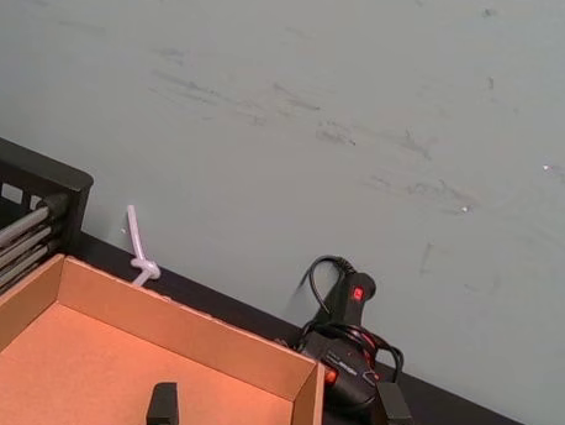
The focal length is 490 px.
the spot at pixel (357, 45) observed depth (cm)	36.3
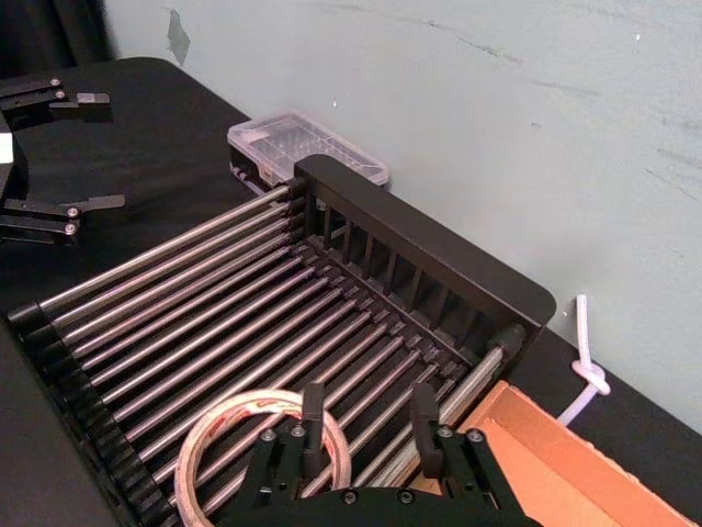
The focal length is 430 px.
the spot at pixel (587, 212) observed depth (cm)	29.4
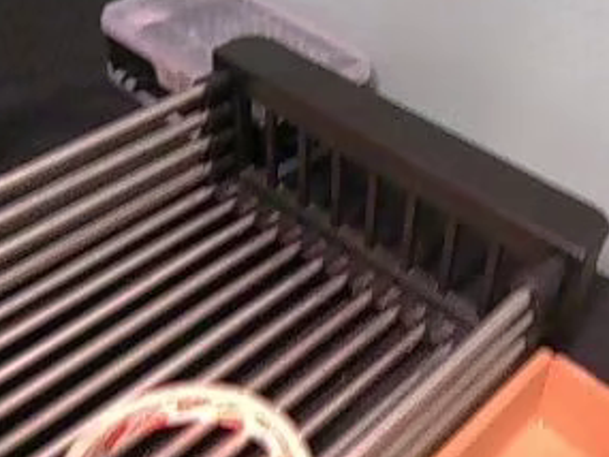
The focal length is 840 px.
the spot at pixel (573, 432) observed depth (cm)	33.9
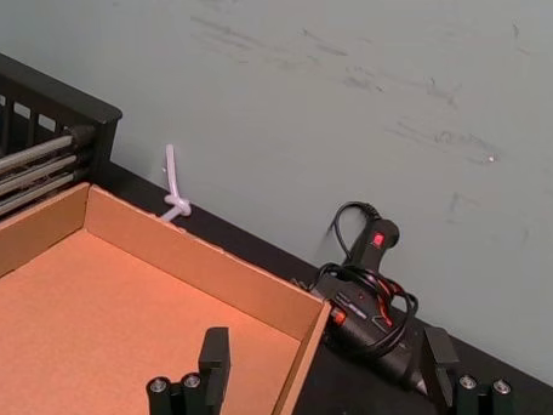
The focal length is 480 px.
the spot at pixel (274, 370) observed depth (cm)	31.4
